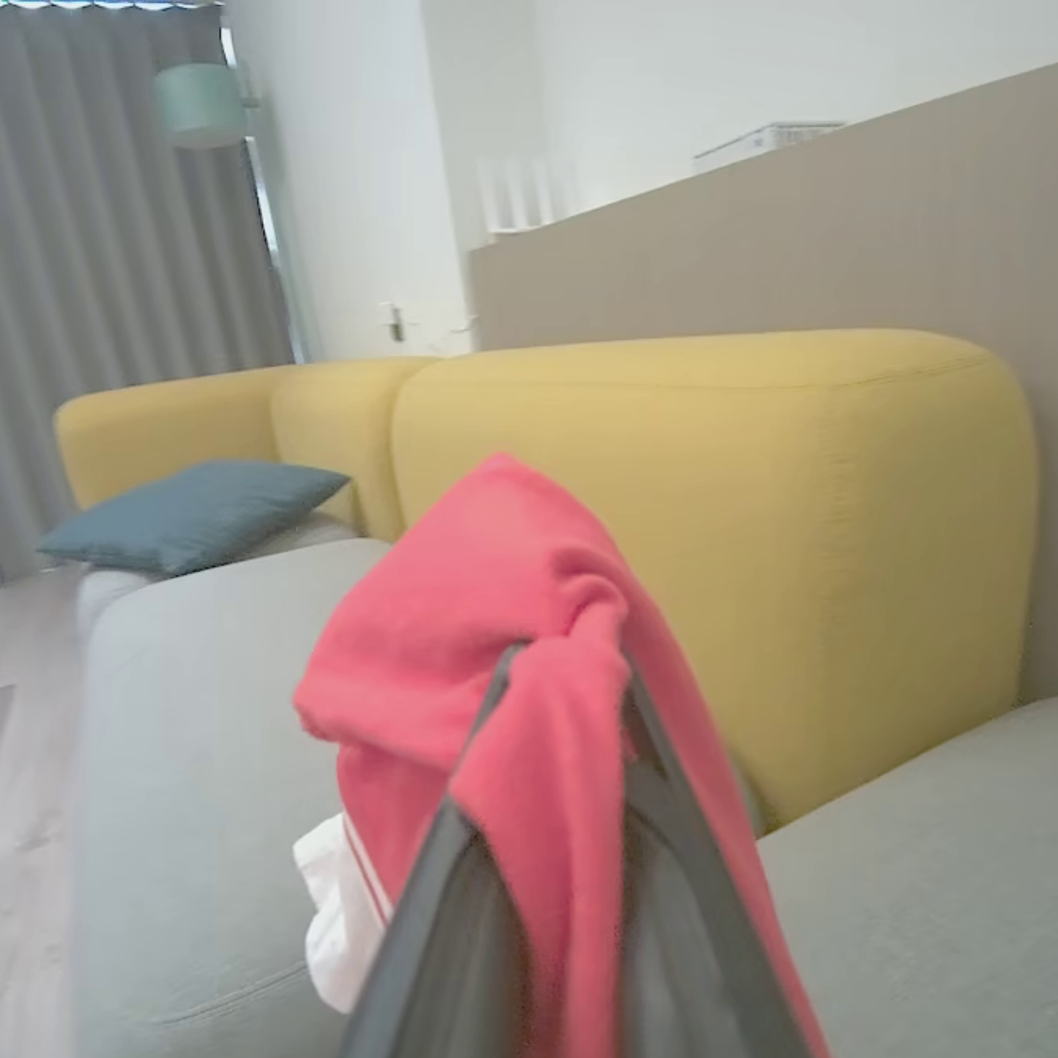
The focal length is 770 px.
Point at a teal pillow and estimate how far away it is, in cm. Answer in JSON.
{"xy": [177, 527], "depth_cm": 147.6}
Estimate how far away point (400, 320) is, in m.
2.184
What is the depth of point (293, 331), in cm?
336.6
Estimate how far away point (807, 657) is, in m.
0.671
